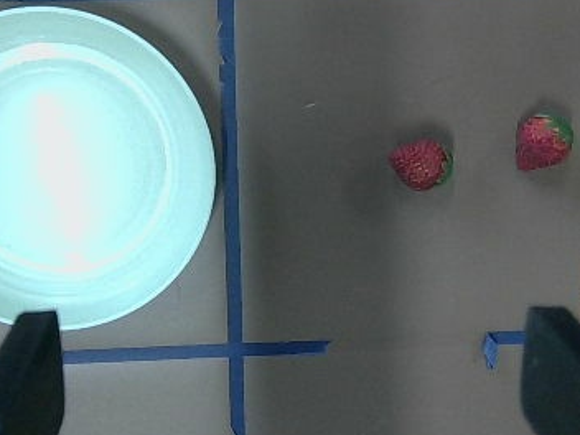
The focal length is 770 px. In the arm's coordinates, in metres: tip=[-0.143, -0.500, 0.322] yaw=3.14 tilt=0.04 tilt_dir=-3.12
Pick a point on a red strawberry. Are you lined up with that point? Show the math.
Red strawberry: at (422, 163)
Going straight down, the gripper lands at: (245, 97)
Gap right in the picture ≈ 0.103 m
Gap up in the picture ≈ -0.038 m
Picture right, in the arm's axes = (cos(yaw), sin(yaw)) = (cos(3.14), sin(3.14)) = (-1.000, 0.002)
Picture up, in the arm's axes = (-sin(yaw), cos(yaw)) = (-0.002, -1.000)
Move = gap right × picture right + gap up × picture up = 0.103 × (-1.000, 0.002) + (-0.038) × (-0.002, -1.000) = (-0.103, 0.038) m
New position = tip + move = (-0.143, -0.500) + (-0.103, 0.038) = (-0.246, -0.462) m
Distance to move = √((-0.103)² + 0.038²) = 0.110 m
Lined up (within 0.02 m)? 0.110 ≥ 0.02, so no
